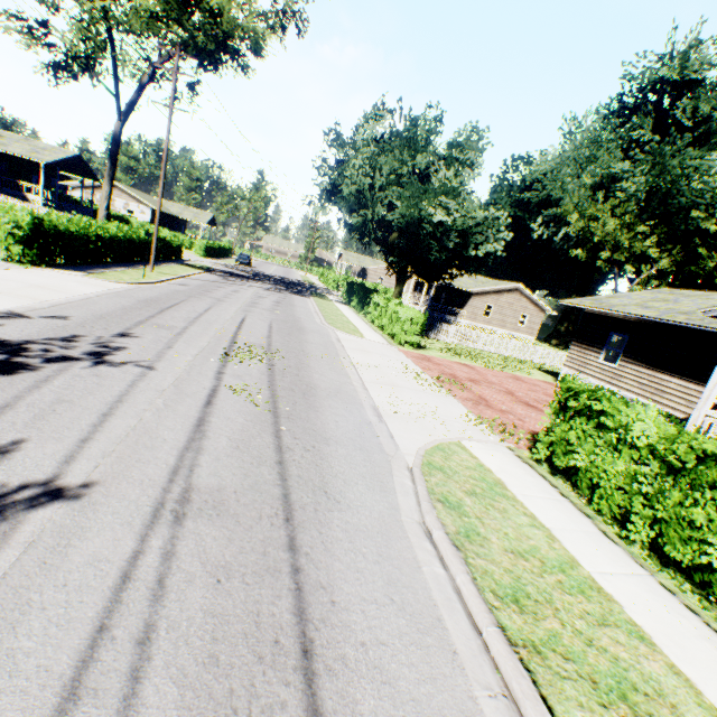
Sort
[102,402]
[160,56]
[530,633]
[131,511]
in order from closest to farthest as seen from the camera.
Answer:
[530,633] < [131,511] < [102,402] < [160,56]

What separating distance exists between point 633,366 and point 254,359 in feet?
54.8

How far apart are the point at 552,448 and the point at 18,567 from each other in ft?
30.9

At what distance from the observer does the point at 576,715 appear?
3014 mm

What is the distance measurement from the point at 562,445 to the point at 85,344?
10.9 m

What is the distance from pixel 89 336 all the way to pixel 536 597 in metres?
10.3

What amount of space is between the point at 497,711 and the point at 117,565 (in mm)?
3589

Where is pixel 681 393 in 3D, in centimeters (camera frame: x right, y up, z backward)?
(1291, -141, -1432)

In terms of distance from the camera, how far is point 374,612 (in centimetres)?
358

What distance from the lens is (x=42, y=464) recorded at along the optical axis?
4.33 metres

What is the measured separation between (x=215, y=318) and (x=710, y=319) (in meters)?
19.0

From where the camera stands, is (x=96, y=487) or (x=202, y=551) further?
(x=96, y=487)

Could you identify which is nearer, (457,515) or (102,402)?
(457,515)

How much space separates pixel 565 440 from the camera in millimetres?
7684

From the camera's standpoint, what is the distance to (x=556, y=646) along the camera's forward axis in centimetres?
360

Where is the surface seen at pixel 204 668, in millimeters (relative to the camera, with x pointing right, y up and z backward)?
(-1177, -2368, -2740)

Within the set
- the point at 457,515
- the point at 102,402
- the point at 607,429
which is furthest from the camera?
the point at 607,429

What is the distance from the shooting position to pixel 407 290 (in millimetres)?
72938

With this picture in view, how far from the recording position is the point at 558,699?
310cm

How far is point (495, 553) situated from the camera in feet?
15.5

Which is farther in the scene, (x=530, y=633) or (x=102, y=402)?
(x=102, y=402)

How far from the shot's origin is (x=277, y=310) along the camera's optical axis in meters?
20.1

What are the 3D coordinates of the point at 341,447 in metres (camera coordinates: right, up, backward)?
(-0.32, -1.65, -6.63)
